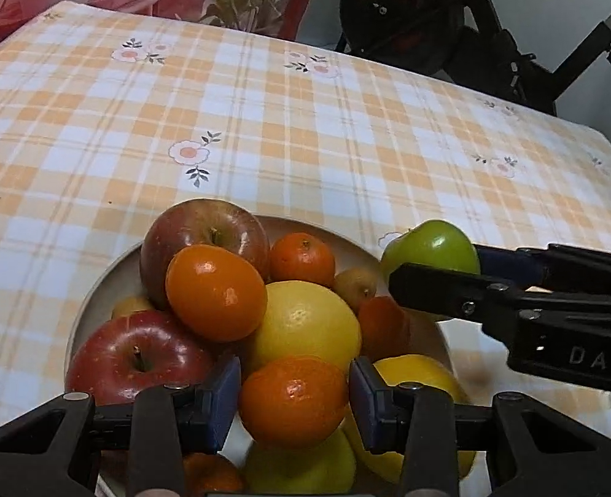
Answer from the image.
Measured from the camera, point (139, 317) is 17.2 cm away.
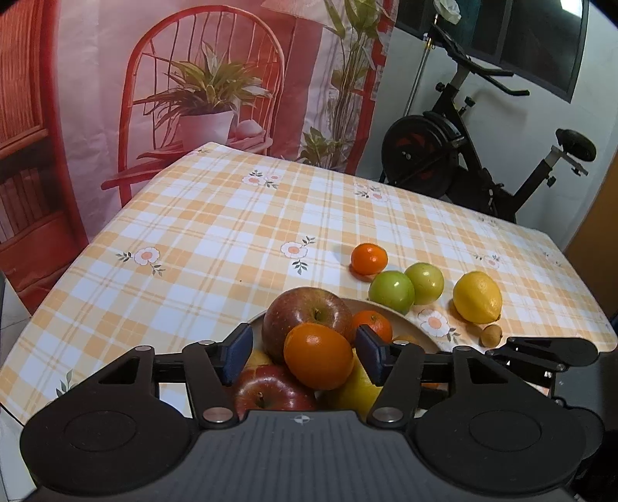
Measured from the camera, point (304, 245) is 34.0 cm away.
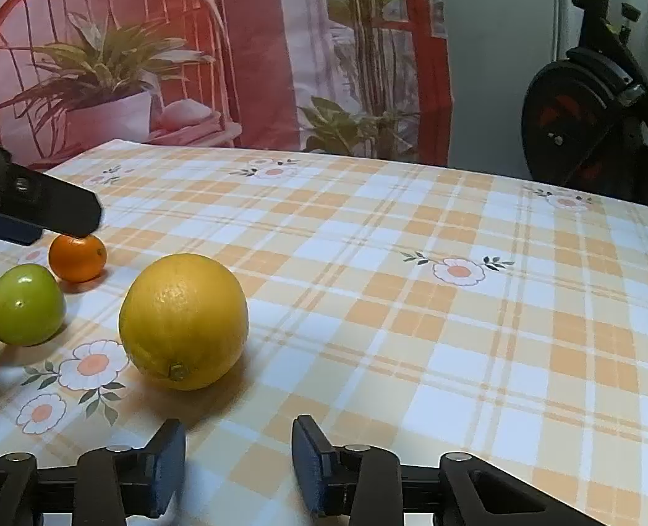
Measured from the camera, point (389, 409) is 17.8 cm away.
